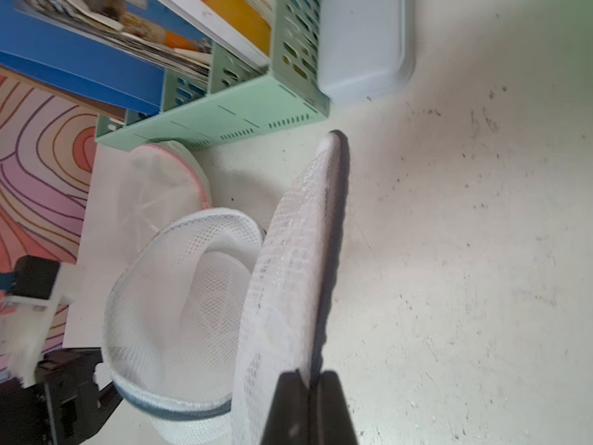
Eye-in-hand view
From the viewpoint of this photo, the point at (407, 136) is 29 cm away.
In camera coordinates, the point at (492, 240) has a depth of 24 cm.
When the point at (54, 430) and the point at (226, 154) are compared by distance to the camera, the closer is the point at (54, 430).
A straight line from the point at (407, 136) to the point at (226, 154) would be 24 cm long.
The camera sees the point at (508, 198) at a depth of 24 cm.
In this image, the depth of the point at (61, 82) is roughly 37 cm.
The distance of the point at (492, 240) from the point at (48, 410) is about 36 cm.
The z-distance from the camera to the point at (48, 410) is 28 cm.
